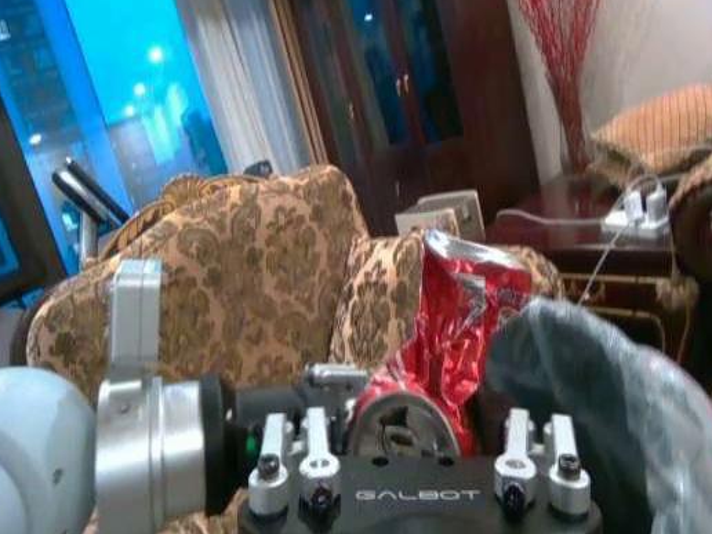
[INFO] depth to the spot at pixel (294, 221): 1.45m
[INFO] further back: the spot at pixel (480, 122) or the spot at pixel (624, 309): The spot at pixel (480, 122)
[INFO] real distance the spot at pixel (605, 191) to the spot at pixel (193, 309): 1.56m
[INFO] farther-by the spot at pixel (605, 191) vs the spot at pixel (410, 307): 0.63m
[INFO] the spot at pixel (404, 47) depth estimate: 2.49m
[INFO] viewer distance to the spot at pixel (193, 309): 1.26m
